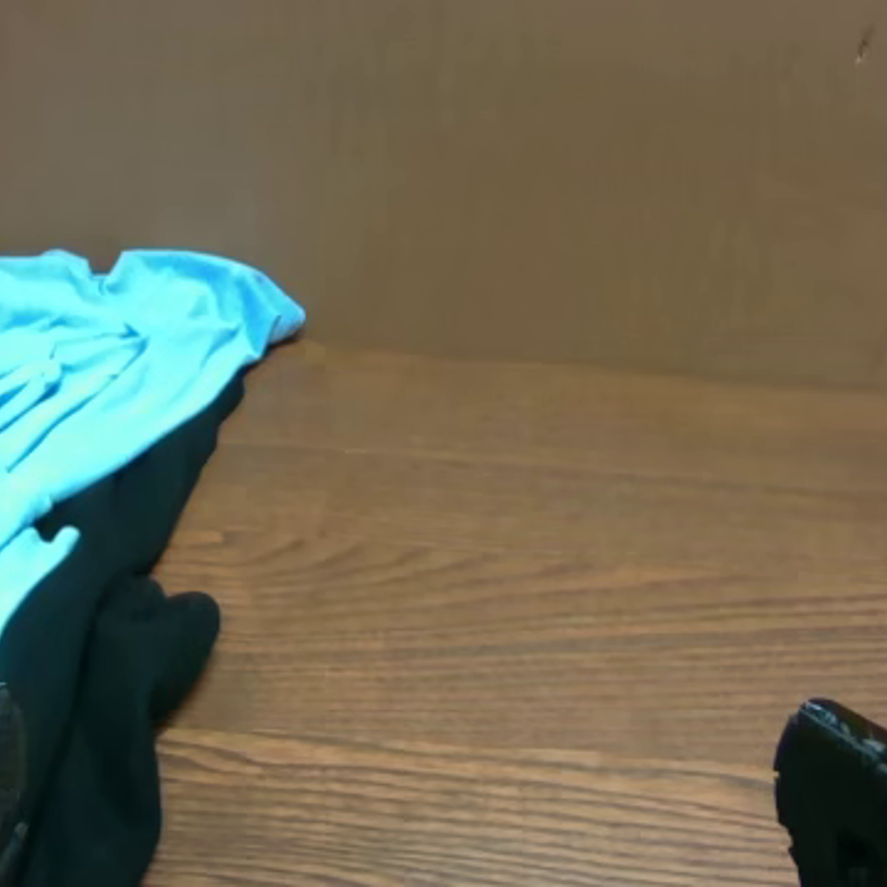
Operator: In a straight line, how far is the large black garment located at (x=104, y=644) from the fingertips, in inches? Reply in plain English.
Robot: The large black garment located at (x=104, y=644) is located 8.5 inches from the end effector's fingertips.
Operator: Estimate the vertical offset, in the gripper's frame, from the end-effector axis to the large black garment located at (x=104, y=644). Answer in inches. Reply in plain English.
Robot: The gripper's vertical error to the large black garment located at (x=104, y=644), expressed in its own frame, is 4.5 inches down.
